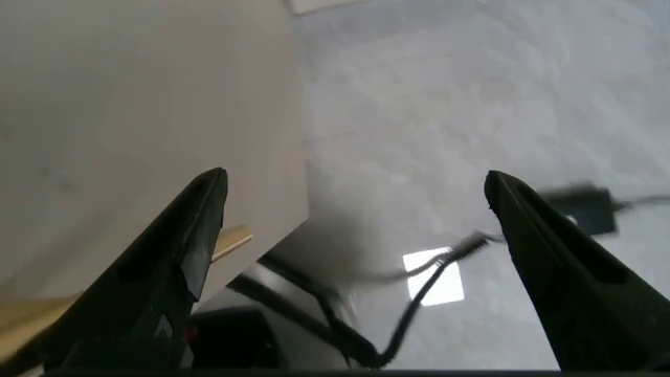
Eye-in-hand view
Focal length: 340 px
Question: Pixel <494, 69> — depth?
Options: 39.0 centimeters | 70.1 centimeters
Answer: 70.1 centimeters

Question: Pixel <351, 140> — depth?
Options: 327.5 centimeters | 72.6 centimeters | 154.2 centimeters | 695.7 centimeters
Answer: 72.6 centimeters

Question: Pixel <475, 282> — depth?
Options: 50.6 centimeters | 71.7 centimeters | 25.2 centimeters | 35.7 centimeters
Answer: 71.7 centimeters

Question: Pixel <310, 95> — depth?
Options: 73.2 centimeters | 38.6 centimeters
Answer: 73.2 centimeters

